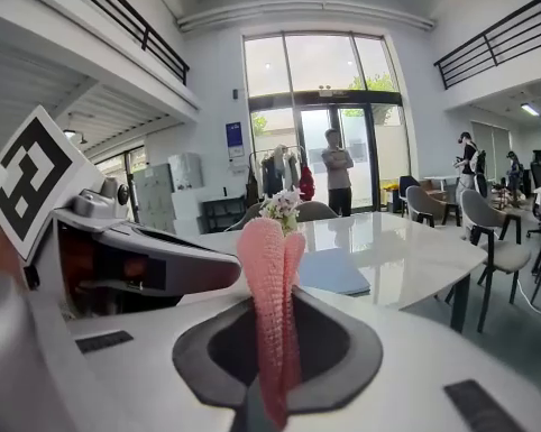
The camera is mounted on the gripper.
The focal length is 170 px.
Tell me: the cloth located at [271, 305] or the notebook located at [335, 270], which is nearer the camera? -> The cloth.
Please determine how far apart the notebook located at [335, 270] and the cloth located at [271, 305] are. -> 36 cm.
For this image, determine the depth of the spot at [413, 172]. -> 289 cm.
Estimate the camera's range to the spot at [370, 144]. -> 309 cm.
